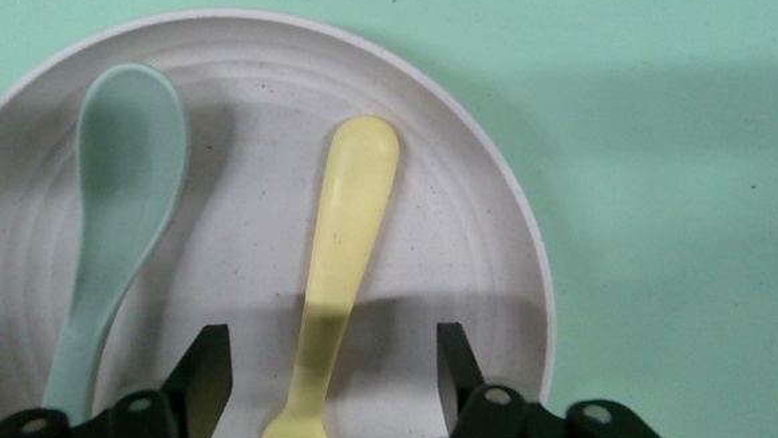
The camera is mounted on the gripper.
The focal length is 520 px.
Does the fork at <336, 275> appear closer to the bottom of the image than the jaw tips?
No
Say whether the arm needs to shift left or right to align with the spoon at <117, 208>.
left
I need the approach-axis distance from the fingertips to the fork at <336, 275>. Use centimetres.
1
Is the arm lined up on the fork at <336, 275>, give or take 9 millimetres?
No
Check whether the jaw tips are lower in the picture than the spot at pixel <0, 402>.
No
